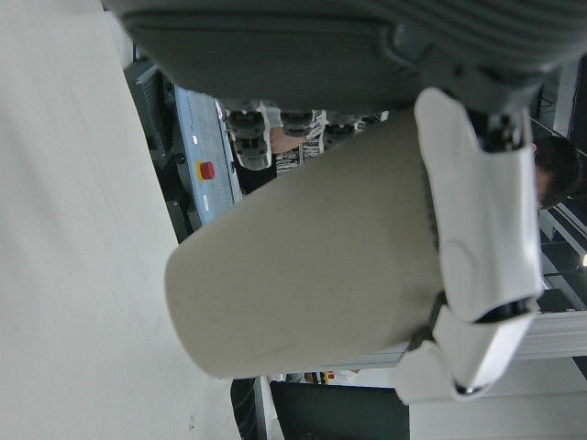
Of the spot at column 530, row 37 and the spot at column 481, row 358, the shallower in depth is the spot at column 530, row 37.
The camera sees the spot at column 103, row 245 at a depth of 42.1 cm.
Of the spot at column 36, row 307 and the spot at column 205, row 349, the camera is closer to the spot at column 205, row 349.
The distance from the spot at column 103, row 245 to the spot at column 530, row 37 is 42.9 cm.
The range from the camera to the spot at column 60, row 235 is 36.2 cm.
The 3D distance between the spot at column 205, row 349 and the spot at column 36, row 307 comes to 26.2 cm.
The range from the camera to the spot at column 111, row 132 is 45.6 cm.
